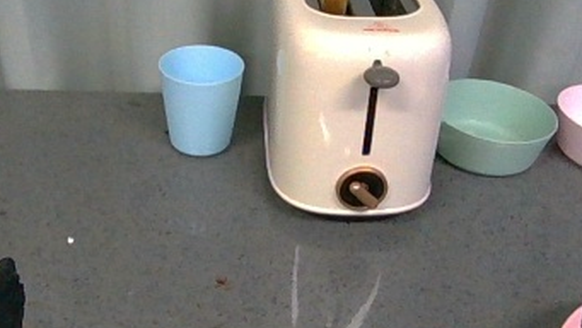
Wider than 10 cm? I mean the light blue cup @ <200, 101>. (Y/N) N
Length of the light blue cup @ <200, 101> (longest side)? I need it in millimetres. Maybe 106 mm.
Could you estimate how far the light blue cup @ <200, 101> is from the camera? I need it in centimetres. About 60.7 cm from the camera.
